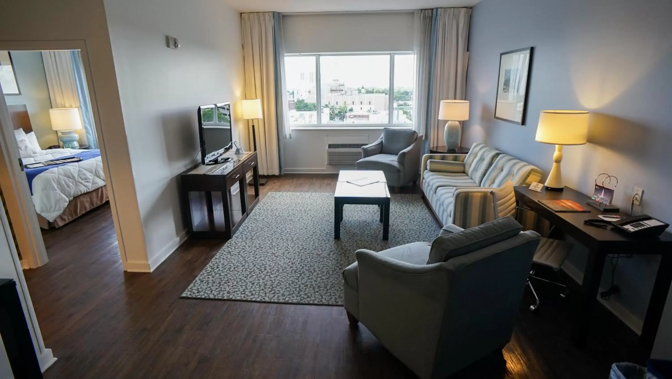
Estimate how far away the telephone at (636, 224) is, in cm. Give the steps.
Opposite edges: (612, 226), (668, 225)
Real size across the view ~ 30.9 cm
Apparent size = sqrt((668 - 612)**2 + (226 - 225)**2) = 56 px
Focal length ~ 350 px
Distance from the camera = focal length * real size / apparent size = 350 * 30.9 / 56 = 193.1 cm
